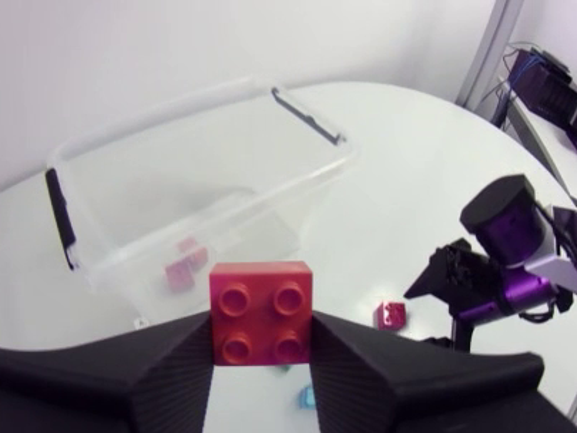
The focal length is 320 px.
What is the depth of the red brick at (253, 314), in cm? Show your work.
Actual span ≈ 3.1 cm
Opposite edges: (211, 314), (311, 314)
Span in the image = 311 − 211 = 100 px
Distance = focal length × actual span ÷ span in the image = 320 × 3.1 ÷ 100 = 9.9 cm
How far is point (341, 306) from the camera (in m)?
0.391
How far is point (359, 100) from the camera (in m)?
0.700
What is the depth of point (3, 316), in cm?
33.9
